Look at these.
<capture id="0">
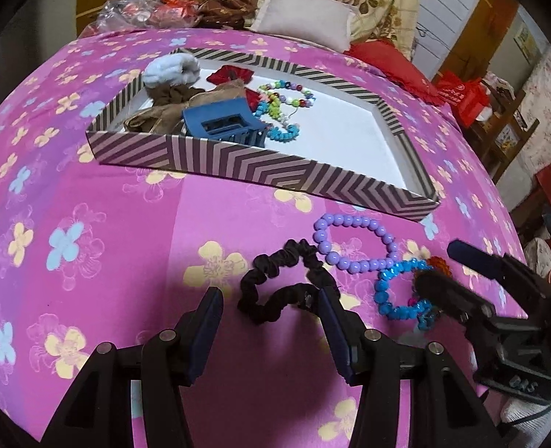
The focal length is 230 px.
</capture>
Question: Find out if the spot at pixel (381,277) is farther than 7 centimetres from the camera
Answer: yes

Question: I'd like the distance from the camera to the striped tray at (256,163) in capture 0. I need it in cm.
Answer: about 15.6 centimetres

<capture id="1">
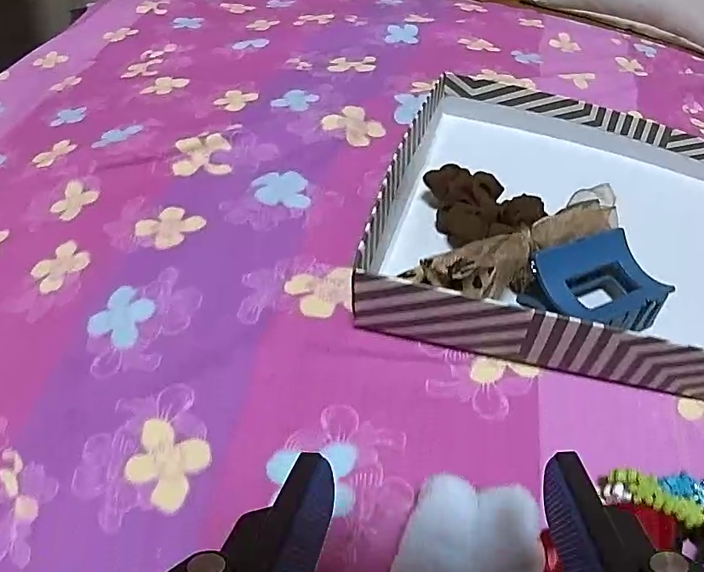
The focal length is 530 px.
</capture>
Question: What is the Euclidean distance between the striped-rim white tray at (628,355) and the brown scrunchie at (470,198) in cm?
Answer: about 12.4 centimetres

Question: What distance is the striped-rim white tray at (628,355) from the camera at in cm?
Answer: about 20.2 centimetres

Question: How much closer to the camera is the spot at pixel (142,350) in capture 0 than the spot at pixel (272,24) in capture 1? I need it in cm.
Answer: 50.4 centimetres

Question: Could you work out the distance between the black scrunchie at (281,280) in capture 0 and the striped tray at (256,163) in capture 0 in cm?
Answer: about 8.3 centimetres

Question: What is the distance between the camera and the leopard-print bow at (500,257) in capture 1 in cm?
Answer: about 23.1 centimetres

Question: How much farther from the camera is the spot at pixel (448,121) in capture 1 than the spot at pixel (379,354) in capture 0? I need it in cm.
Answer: 31.5 centimetres

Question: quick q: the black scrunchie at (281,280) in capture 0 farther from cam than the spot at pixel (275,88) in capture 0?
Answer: no

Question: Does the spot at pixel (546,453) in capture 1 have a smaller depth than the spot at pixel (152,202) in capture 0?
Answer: no

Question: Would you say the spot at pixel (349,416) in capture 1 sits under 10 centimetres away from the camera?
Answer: no

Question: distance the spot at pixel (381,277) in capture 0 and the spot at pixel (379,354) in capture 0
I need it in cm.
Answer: about 10.7 centimetres

